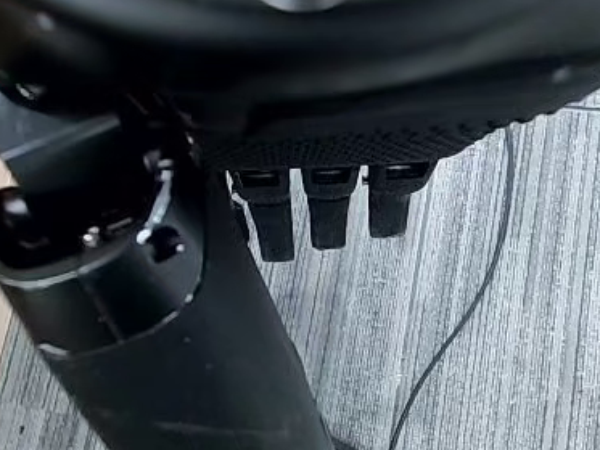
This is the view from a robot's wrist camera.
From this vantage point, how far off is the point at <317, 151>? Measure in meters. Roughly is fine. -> Roughly 0.07 m.
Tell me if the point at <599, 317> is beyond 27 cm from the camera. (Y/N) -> Y.
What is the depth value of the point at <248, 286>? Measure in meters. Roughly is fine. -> Roughly 0.08 m.
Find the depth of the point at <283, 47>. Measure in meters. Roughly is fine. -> Roughly 0.05 m.
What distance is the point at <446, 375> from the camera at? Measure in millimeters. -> Roughly 460 mm.
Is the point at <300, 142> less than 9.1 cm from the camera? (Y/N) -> Y.
